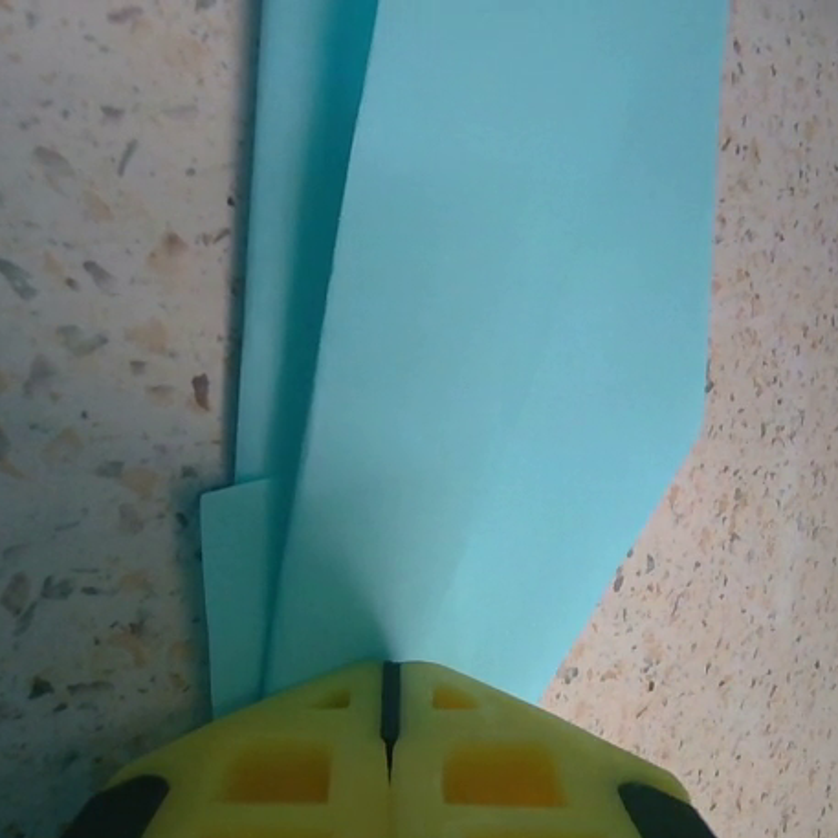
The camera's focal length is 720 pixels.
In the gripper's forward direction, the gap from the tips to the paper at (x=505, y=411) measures 2.3 cm.
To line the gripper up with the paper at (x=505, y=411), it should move 1.5 cm to the right and 3.1 cm up.
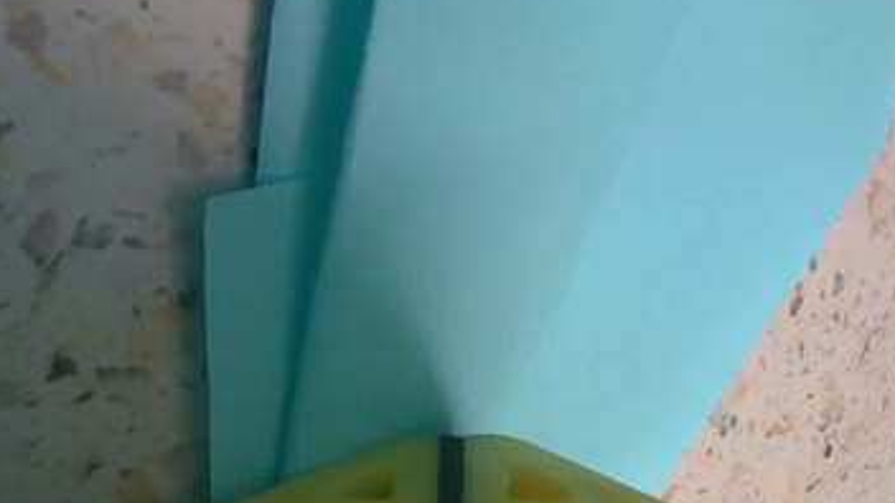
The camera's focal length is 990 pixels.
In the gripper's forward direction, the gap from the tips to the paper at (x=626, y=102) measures 2.1 cm.
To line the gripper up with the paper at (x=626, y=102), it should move 1.7 cm to the right and 3.1 cm up.
